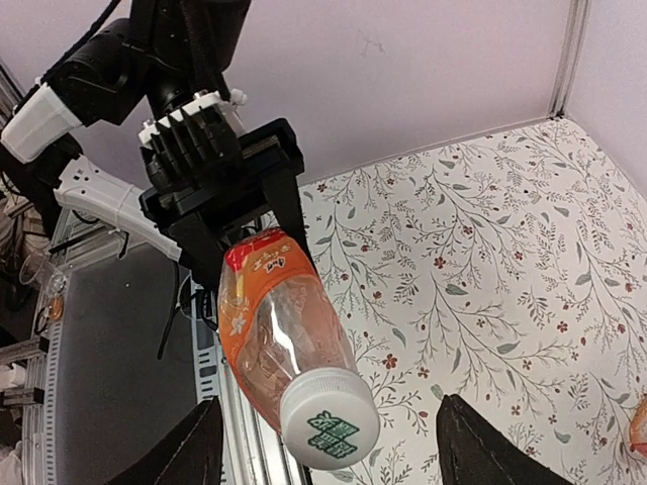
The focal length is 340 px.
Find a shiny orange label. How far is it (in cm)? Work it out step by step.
Pixel: (268, 258)
Edges: (218, 324), (293, 239)
Span in pixels = sqrt((293 - 218)^2 + (324 - 239)^2) = 113 px
Actual span ≈ 5.4 cm
Depth = focal length * actual span / span in pixels = 340 * 5.4 / 113 = 16.2 cm
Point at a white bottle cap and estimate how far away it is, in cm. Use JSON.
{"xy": [329, 411], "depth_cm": 8.6}
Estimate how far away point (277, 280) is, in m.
0.14
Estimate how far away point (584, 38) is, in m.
0.48
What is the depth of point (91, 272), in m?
0.62
